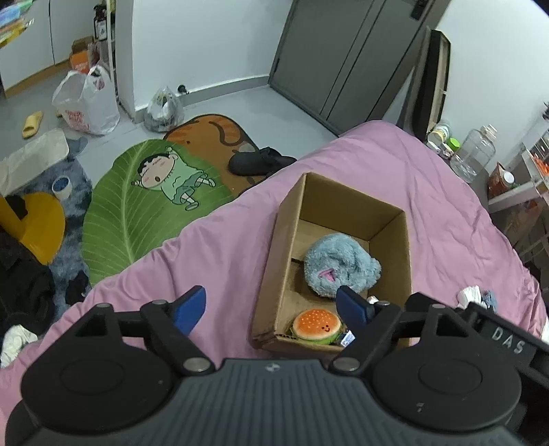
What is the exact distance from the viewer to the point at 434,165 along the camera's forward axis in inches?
22.62

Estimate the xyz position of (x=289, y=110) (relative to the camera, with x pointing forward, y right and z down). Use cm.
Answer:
(138.9, 10.5, -69.6)

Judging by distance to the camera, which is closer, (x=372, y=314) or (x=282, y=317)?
(x=372, y=314)

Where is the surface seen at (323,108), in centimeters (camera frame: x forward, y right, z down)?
(134.5, 29.8, -70.2)

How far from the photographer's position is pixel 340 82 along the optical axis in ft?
3.867

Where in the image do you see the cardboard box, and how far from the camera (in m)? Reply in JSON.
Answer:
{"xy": [275, 274], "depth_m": 0.260}

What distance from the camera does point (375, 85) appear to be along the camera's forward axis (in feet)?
3.459

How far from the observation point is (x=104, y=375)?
4.7 centimetres

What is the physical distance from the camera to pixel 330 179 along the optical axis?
30.7cm

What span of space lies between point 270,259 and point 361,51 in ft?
4.049

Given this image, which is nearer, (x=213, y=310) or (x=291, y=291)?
(x=213, y=310)

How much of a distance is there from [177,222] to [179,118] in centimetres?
55.2

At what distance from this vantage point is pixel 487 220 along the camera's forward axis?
529mm

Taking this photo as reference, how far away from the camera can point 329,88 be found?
1244 millimetres

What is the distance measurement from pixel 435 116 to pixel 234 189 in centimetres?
92.9

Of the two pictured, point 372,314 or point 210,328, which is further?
point 210,328

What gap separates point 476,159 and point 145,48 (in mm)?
1332

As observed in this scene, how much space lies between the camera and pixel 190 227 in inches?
13.25

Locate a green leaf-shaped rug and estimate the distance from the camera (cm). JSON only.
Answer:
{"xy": [137, 213], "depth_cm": 80.2}

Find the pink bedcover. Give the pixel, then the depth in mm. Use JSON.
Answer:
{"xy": [395, 178], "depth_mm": 498}
